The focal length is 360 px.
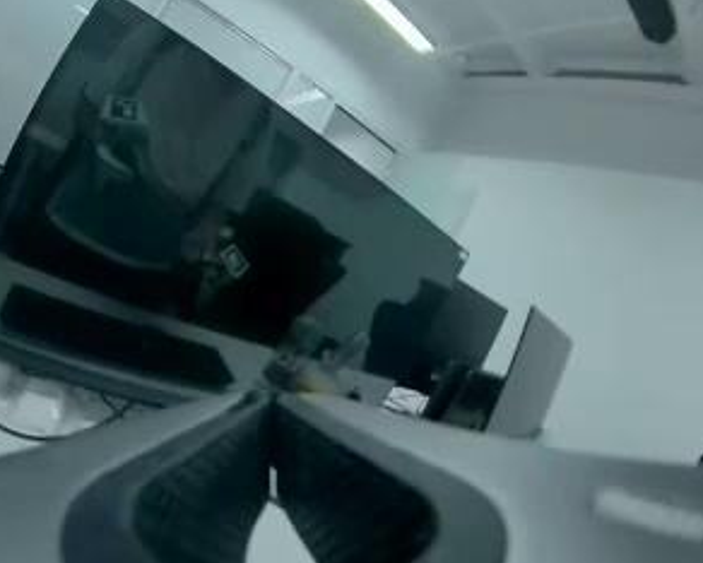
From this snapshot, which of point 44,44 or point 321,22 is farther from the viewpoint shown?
point 321,22

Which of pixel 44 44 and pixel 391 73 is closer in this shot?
pixel 44 44

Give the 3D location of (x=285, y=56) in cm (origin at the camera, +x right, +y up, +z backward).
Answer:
(-52.6, 201.9, -281.8)

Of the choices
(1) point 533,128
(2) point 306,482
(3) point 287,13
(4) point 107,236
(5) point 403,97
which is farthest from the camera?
(5) point 403,97

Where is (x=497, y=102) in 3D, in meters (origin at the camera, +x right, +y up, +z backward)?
(1.668, 1.879, -3.663)

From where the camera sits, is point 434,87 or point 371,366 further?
point 434,87

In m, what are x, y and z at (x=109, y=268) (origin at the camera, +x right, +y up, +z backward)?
(-0.230, 0.006, -0.298)

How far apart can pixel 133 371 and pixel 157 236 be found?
160mm

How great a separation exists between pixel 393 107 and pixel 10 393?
404.0cm

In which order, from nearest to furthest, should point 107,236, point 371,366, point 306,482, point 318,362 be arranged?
point 306,482, point 107,236, point 318,362, point 371,366

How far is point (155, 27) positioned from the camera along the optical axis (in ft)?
0.79

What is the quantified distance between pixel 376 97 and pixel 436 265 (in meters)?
3.50

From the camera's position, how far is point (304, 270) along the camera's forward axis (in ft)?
1.43

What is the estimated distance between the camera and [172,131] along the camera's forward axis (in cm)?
28.7

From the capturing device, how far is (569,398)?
2.39m

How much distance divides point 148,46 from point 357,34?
3708 mm

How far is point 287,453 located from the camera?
0.11m

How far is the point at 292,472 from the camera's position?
0.354 ft

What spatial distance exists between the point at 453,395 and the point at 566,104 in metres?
3.38

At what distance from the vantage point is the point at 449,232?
344.9 centimetres

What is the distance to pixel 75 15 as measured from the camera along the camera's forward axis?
168.3cm

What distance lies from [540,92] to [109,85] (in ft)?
13.74

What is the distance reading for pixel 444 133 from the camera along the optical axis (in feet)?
12.98
